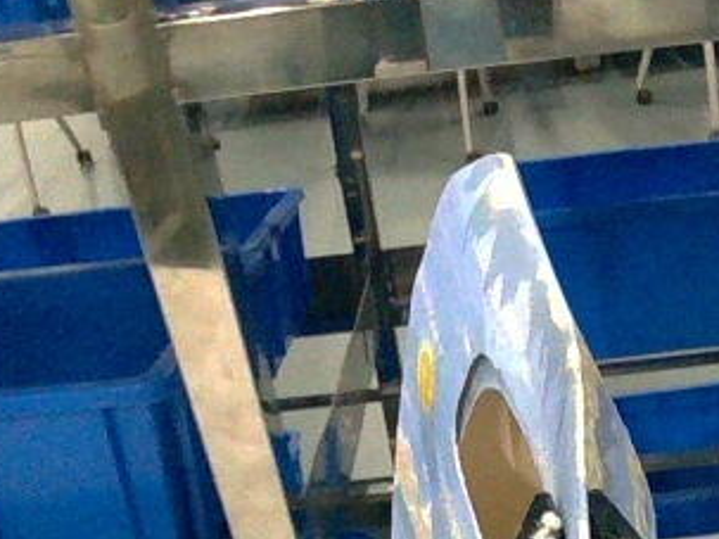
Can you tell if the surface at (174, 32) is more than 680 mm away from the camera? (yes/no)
No
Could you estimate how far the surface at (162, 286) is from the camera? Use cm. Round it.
51 cm
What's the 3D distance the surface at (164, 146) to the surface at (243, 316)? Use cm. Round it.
11 cm
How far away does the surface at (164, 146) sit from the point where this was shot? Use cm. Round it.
48 cm
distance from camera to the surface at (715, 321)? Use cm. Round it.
97 cm
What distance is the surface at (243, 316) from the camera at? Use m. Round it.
0.53 m
